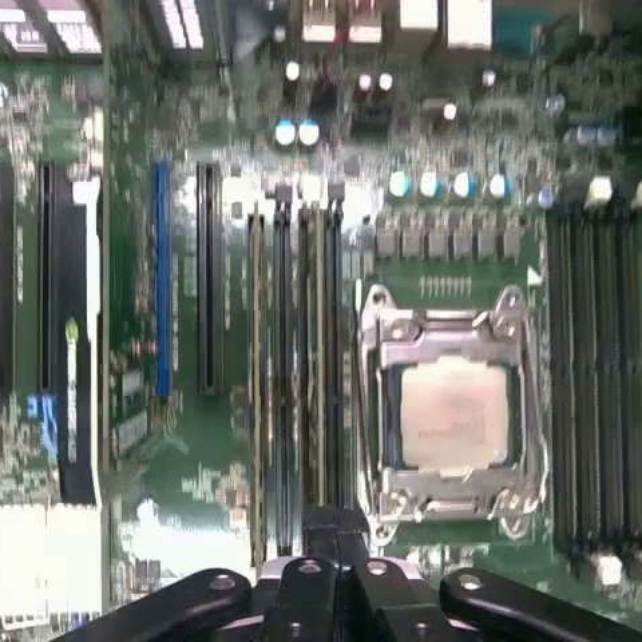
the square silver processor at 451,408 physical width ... 2.8 in
